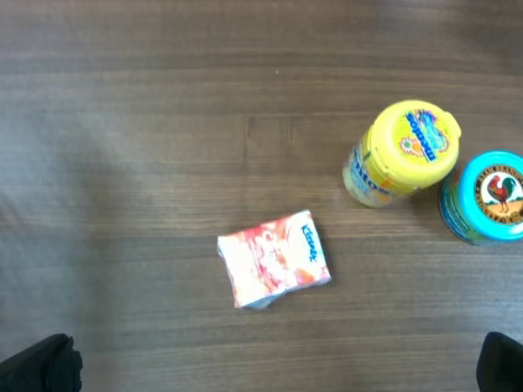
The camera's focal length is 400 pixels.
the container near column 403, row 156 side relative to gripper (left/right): Right
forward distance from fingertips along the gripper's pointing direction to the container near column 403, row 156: 16.5 cm
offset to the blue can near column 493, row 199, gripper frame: Right 16.8 cm, down 5.5 cm and forward 21.5 cm
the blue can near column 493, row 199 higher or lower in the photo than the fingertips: Higher
